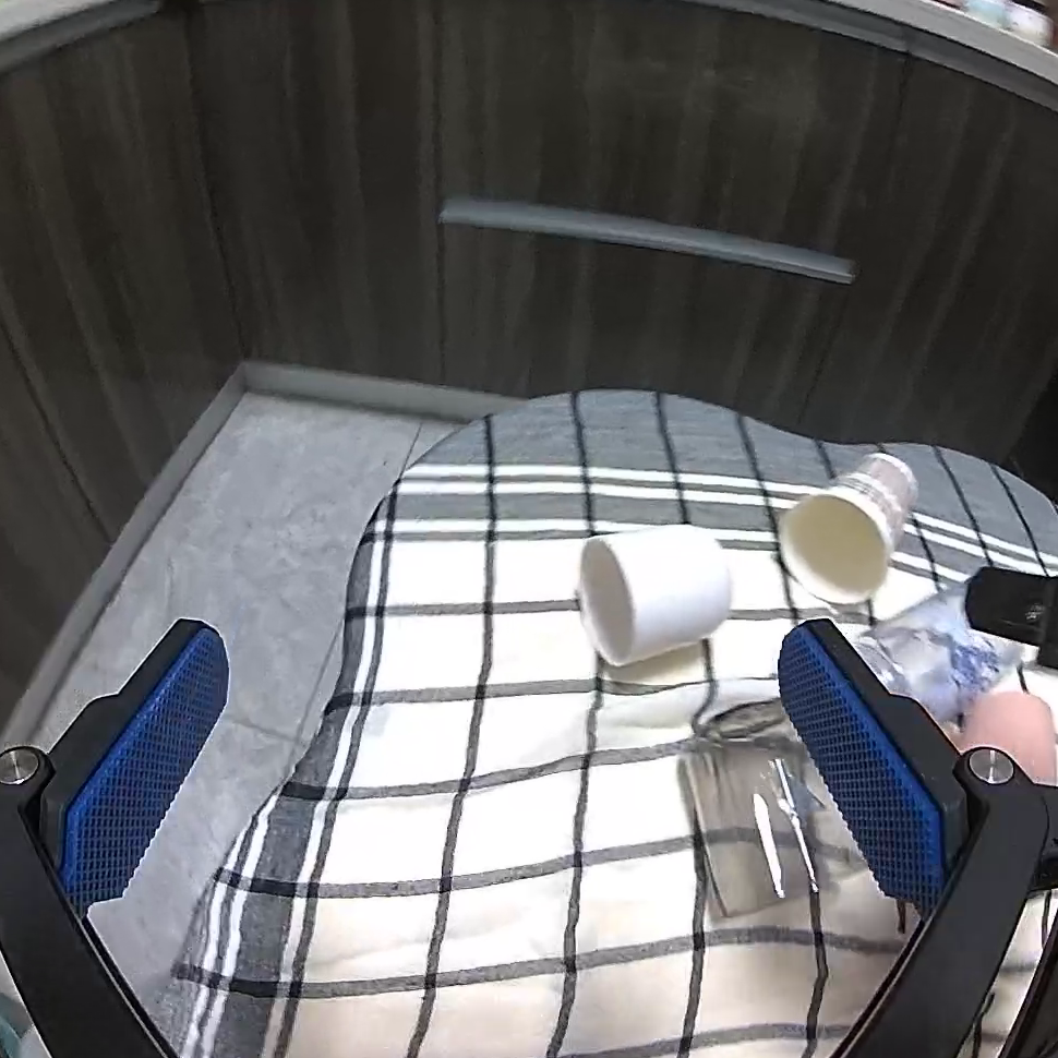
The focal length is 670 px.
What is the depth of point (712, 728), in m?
0.274
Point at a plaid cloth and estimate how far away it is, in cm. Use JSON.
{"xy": [465, 903], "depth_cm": 24.8}
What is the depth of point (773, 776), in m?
0.292
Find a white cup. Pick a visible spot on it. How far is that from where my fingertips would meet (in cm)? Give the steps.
Where the fingertips would meet: at (499, 608), depth ≈ 13.1 cm
White cup: at (652, 592), depth ≈ 31.0 cm
Ahead = object depth - fingertip depth = 31.0 - 13.1 = 17.9 cm
Right of the fingertips ≈ 7.3 cm
Down from the fingertips ≈ 4.1 cm
Distance = √(ahead² + right² + down²) = √(17.9² + 7.3² + 4.1²) = 19.8 cm
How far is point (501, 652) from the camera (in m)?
0.352
